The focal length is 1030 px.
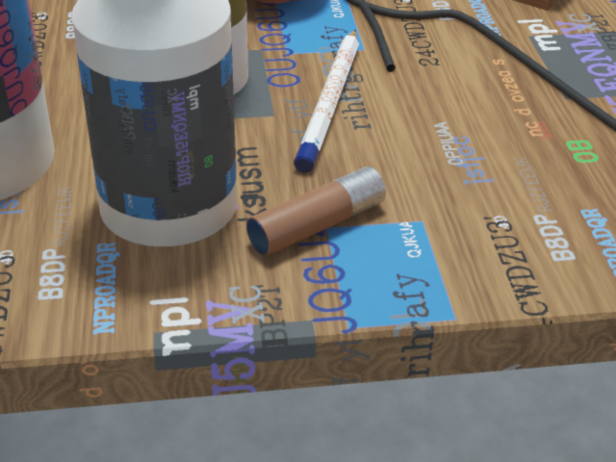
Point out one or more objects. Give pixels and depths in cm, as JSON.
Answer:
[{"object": "pencil", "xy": [326, 105], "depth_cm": 52.7}]

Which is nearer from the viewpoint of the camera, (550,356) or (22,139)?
(550,356)

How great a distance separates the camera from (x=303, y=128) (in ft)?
1.730

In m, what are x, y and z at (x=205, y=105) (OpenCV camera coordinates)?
(-0.042, -0.051, 0.418)

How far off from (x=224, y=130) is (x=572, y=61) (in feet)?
0.796

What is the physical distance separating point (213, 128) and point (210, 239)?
0.182 feet

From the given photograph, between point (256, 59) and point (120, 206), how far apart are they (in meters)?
0.168

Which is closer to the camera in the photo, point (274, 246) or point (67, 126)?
point (274, 246)

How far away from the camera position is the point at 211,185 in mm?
444

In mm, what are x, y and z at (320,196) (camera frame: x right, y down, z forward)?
(6, -15, 454)

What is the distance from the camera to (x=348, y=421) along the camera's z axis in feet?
4.890

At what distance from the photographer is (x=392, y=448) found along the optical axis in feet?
4.770

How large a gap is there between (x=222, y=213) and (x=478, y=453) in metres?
1.076

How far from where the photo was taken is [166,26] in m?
0.392

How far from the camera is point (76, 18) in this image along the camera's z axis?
0.405 meters

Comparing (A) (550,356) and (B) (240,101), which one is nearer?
(A) (550,356)

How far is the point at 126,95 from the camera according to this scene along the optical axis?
0.406 meters

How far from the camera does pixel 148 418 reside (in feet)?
4.886
